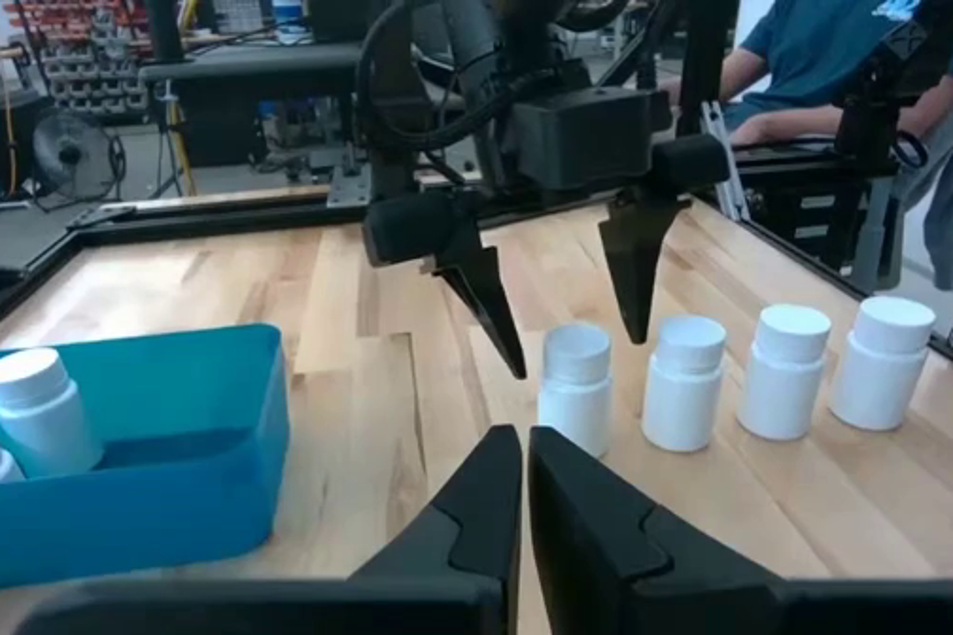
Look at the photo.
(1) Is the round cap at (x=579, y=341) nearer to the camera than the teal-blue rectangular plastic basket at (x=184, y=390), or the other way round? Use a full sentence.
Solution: Checking the teal-blue rectangular plastic basket at (x=184, y=390) against the round cap at (x=579, y=341), the one with less depth is the round cap.
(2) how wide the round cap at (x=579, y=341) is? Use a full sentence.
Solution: A grasp on the round cap at (x=579, y=341) requires a jaw opening of about 3.3cm.
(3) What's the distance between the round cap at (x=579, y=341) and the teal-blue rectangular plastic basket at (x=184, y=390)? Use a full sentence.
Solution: The distance separating the round cap at (x=579, y=341) and the teal-blue rectangular plastic basket at (x=184, y=390) is roughly 24.5cm.
